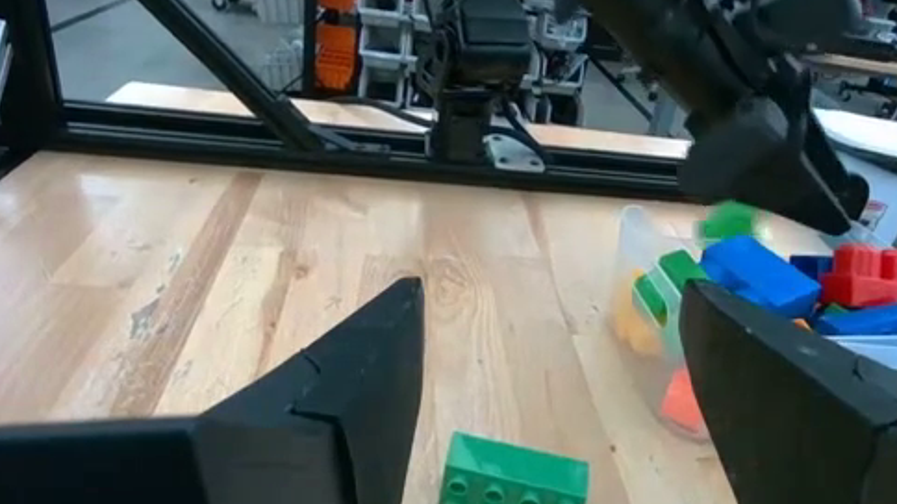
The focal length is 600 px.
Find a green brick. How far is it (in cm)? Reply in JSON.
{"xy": [512, 486], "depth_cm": 26.1}
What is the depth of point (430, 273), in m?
0.436
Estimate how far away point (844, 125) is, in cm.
190.5
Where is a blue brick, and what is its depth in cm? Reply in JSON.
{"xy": [744, 265], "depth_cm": 33.5}
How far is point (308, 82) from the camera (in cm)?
224.4
